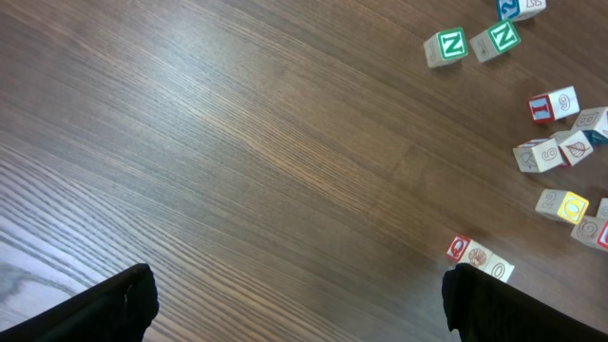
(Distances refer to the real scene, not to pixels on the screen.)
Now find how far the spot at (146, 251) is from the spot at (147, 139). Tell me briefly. About 0.121 metres, straight-line.
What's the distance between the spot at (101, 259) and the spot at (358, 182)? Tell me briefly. Estimated: 0.291 metres.
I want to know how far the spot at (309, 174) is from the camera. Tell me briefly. Estimated at 0.343 metres.
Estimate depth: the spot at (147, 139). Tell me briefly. About 0.327 metres from the camera.
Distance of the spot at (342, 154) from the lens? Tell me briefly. 0.345 metres.
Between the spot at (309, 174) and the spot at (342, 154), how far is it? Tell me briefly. That's roughly 0.043 metres.
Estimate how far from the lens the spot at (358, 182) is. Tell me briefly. It's 0.348 metres away.
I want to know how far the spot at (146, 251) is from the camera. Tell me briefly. I'd estimate 0.331 metres.
